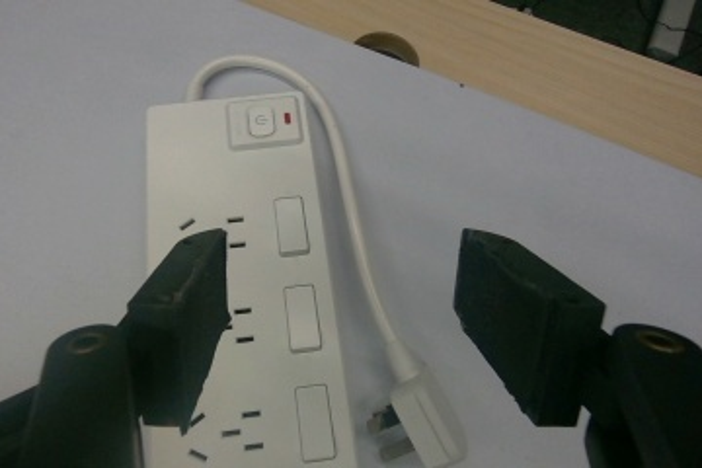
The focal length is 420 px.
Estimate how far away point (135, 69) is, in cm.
25.8
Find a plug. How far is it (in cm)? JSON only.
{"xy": [420, 412], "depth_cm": 17.2}
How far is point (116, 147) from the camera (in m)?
0.242
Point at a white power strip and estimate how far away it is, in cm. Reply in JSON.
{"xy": [231, 170], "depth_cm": 21.2}
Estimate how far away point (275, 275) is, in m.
0.197
